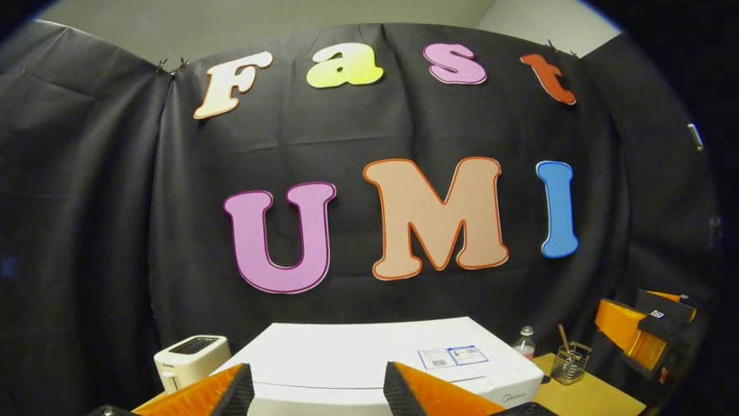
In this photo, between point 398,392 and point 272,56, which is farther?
point 272,56

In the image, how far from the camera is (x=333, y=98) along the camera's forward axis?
0.699 meters

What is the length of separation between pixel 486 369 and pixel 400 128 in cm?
59.5

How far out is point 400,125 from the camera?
65.7cm

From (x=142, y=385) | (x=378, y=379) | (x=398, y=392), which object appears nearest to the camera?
(x=398, y=392)

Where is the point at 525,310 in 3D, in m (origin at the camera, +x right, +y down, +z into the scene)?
(0.426, 0.273, 0.580)

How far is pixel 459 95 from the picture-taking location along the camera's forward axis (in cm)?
69.1

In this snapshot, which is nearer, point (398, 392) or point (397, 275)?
point (398, 392)

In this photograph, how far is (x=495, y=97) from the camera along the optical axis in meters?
0.689

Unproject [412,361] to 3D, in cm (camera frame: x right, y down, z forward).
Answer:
(6.6, 21.7, 29.4)

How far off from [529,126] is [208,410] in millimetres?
865

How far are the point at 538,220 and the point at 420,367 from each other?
1.774ft

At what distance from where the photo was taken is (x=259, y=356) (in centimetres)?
29.9

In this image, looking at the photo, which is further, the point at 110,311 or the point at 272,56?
the point at 272,56

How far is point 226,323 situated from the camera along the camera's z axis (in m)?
0.601

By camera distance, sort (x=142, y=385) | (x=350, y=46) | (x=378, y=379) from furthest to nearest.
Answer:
(x=350, y=46) → (x=142, y=385) → (x=378, y=379)

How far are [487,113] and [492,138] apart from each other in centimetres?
9.5

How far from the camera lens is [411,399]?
88mm

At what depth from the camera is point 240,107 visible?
0.733m

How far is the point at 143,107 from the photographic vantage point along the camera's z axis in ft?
2.206

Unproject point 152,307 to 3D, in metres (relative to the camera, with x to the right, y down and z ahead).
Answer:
(-0.650, 0.326, 0.571)

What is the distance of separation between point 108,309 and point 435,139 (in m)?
0.998

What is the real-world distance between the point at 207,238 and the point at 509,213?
79.8 centimetres
